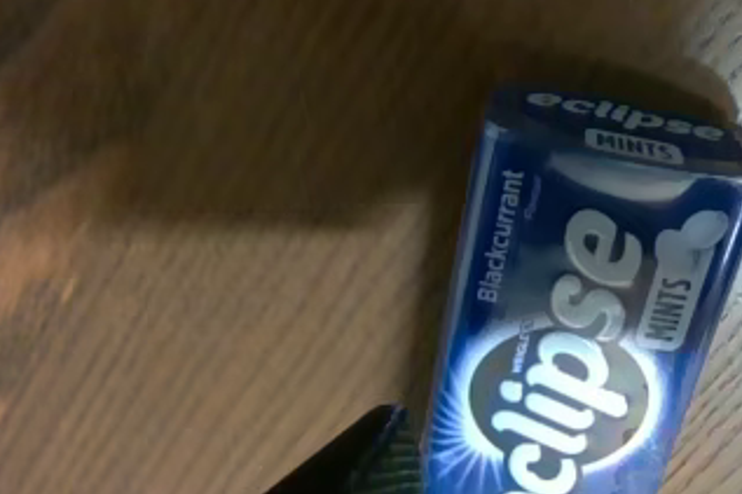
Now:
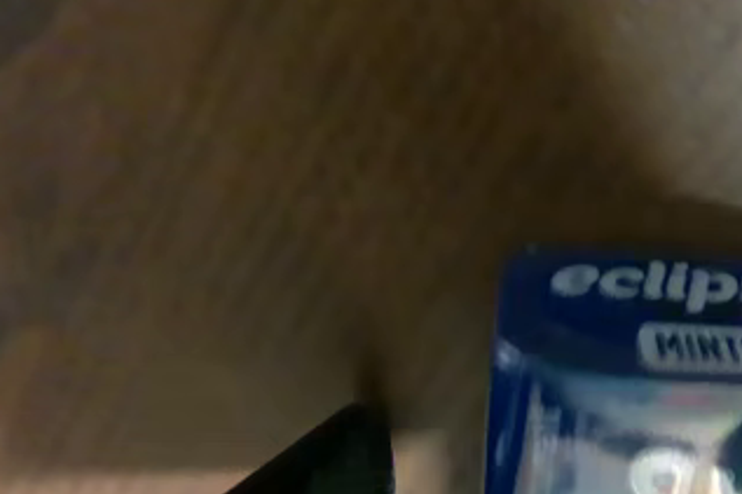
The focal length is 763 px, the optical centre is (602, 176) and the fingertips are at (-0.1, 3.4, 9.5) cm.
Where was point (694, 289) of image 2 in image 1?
[631, 118]
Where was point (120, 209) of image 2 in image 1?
[187, 49]
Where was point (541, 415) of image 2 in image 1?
[509, 178]
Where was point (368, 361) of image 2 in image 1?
[375, 168]
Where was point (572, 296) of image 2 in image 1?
[541, 105]
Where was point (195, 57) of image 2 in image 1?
out of view
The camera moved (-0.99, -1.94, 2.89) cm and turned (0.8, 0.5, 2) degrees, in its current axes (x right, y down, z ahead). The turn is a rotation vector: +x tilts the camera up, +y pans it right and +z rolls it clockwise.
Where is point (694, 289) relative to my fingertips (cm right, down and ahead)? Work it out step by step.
Match in image 1: (631, 118)
Lens distortion: small
Without the rotation = (631, 118) rotated by (-0.8, -0.5, -2) degrees = (622, 128)
Shift in y = 128 − 289 = -161 px
Pixels from centre = 128 − 176 = -48 px
Depth = (focal length × move down − pixels from centre × move ahead) / shift = (763 × (-1.94) − (-48) × 2.89) / (-161) = (-1480.22 − (-138.72)) / (-161) = -1341.5 / (-161) = 8.3 cm
Right of the camera = (x − centre x) × depth / focal length = (694 − 602) × 8.3 / 763 = 1.0 cm
Down from the camera = (y − centre y) × depth / focal length = (289 − 176) × 8.3 / 763 = 1.2 cm
Offset = (right, down, depth) − fingertips = (1.0, 1.2, 8.3) − (-0.1, 3.4, 9.5) = (1.1, -2.2, -1.2) cm
Is that point where the fingertips would close? no
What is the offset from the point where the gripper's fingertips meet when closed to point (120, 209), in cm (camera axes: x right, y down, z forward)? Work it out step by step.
Match in image 1: (187, 49)
Lens distortion: small
Without the rotation = (187, 49) rotated by (-0.8, -0.5, -2) degrees = (175, 74)
Shift in y = 74 − 209 = -135 px
Pixels from centre = 74 − 176 = -102 px
Depth = (focal length × move down − pixels from centre × move ahead) / shift = (763 × (-1.94) − (-102) × 2.89) / (-135) = (-1480.22 − (-294.78)) / (-135) = -1185.44 / (-135) = 8.8 cm
Right of the camera = (x − centre x) × depth / focal length = (120 − 602) × 8.8 / 763 = -5.6 cm
Down from the camera = (y − centre y) × depth / focal length = (209 − 176) × 8.8 / 763 = 0.4 cm
Offset = (right, down, depth) − fingertips = (-5.6, 0.4, 8.8) − (-0.1, 3.4, 9.5) = (-5.5, -3.0, -0.7) cm
Is that point where the fingertips would close? no
